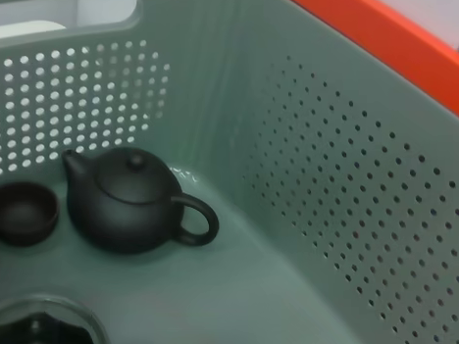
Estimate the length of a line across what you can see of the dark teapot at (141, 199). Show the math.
Physical size ~ 6.8 cm
Endpoints: (135, 148), (147, 250)
Size in the image = sqrt((147 - 135)**2 + (250 - 148)**2) = 103 px
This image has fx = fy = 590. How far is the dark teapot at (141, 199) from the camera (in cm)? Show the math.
Distance from the camera = focal length * physical size / size in the image = 590 * 6.8 / 103 = 39.0 cm
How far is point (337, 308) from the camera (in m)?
0.40
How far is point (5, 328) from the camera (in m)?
0.33
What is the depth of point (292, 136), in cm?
39.3
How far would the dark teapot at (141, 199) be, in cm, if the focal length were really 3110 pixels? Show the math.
Distance from the camera = focal length * physical size / size in the image = 3110 * 6.8 / 103 = 205.3 cm
